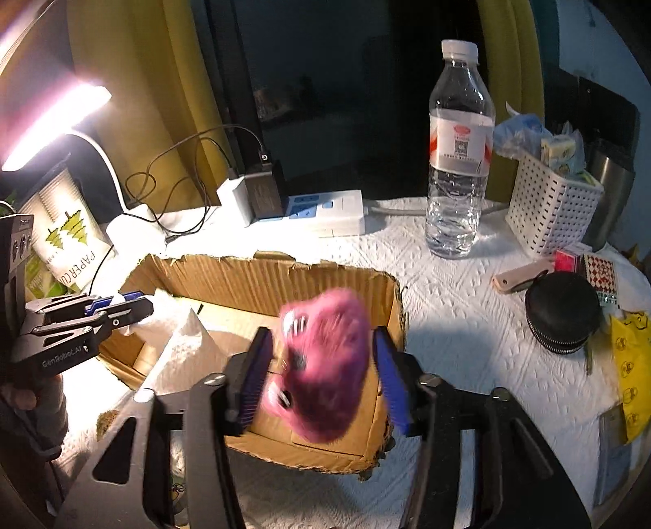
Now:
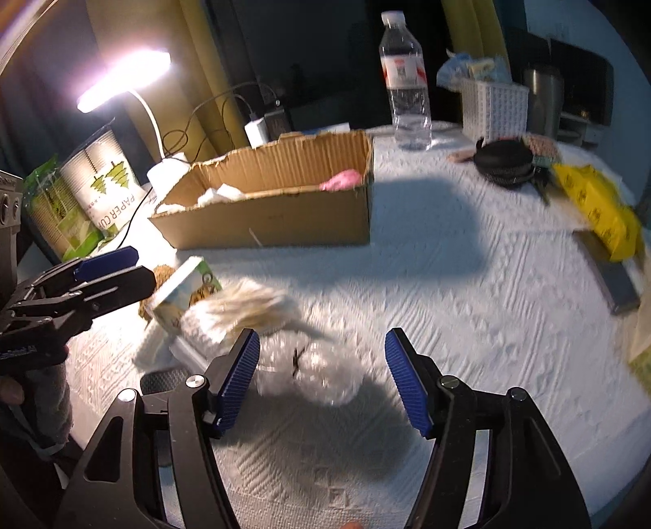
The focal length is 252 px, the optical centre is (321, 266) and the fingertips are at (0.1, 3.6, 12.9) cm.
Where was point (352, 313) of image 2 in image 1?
out of view
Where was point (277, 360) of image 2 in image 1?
out of view
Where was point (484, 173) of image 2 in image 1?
[535, 327]
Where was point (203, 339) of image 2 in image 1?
out of view
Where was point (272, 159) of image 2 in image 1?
[244, 278]
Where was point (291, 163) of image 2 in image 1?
[272, 289]
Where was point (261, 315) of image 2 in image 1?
out of view
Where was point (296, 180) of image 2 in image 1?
[279, 309]
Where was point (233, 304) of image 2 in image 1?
out of view
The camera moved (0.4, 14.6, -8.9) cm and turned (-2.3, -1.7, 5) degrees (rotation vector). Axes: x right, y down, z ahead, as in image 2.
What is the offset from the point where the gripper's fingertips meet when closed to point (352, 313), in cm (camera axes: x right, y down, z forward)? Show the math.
In image 1: out of view, so can't triangulate
Estimated depth ≈ 18.3 cm
Right of the camera = (x - centre x) · depth / focal length = (352 - 321) · 18.3 / 252 = 2.3 cm
Down from the camera = (y - centre y) · depth / focal length = (313 - 266) · 18.3 / 252 = 3.4 cm
Offset = (right, down, depth) - fingertips = (2.3, 3.4, 18.3) - (0.1, 3.6, 12.9) = (2.2, -0.2, 5.4) cm
Between the fingers? no
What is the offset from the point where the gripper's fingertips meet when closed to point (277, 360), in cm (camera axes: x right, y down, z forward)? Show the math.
In image 1: out of view, so can't triangulate
Estimated depth ≈ 12.5 cm
Right of the camera ≈ -2.3 cm
Down from the camera ≈ 5.0 cm
Offset = (right, down, depth) - fingertips = (-2.3, 5.0, 12.5) - (0.1, 3.6, 12.9) = (-2.4, 1.4, -0.4) cm
Between the fingers? maybe
